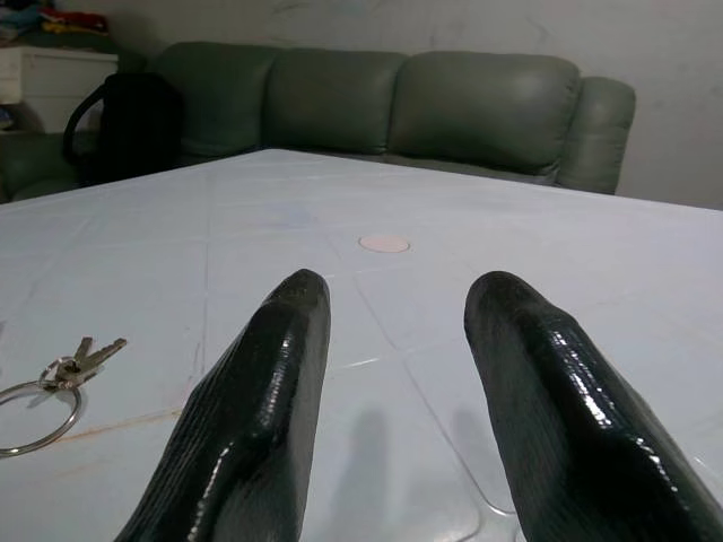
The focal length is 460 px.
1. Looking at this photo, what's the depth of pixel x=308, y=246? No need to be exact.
0.42 m.
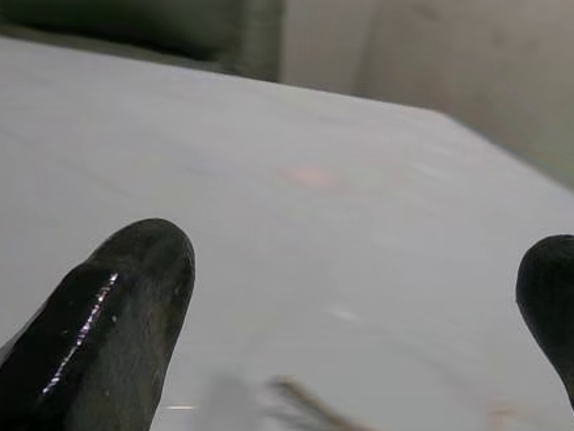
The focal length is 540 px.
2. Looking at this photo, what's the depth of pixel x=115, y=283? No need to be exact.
0.07 m.
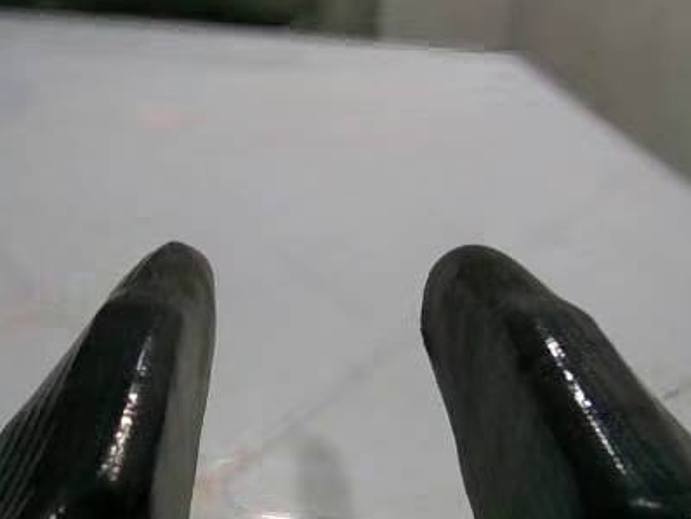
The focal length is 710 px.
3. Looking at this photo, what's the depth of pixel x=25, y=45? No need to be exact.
0.71 m.
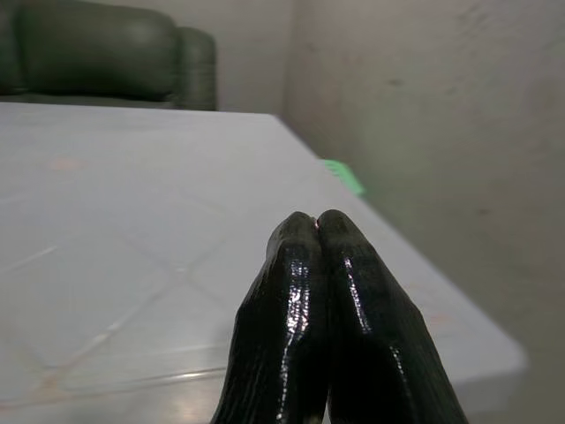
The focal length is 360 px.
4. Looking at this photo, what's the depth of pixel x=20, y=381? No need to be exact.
0.19 m.
